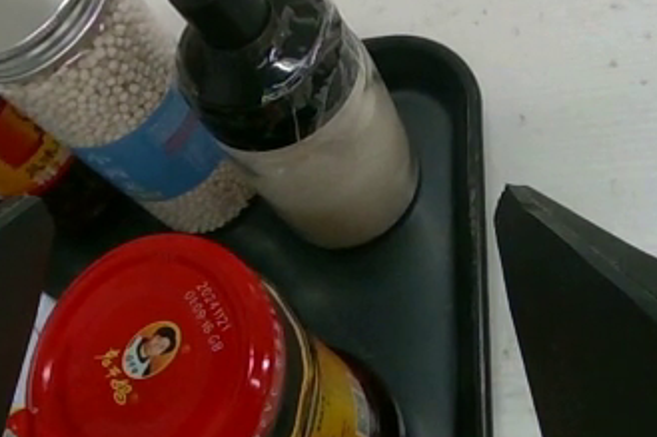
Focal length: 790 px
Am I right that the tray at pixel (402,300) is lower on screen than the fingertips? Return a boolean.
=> True
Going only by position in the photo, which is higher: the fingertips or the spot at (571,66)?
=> The spot at (571,66)
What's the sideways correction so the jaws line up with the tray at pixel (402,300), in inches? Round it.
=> 2 right
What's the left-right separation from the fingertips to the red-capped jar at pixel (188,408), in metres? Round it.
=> 0.02 left
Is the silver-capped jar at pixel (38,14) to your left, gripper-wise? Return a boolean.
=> True
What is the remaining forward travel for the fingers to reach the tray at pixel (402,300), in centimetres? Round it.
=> 6
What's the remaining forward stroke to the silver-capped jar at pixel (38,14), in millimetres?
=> 94
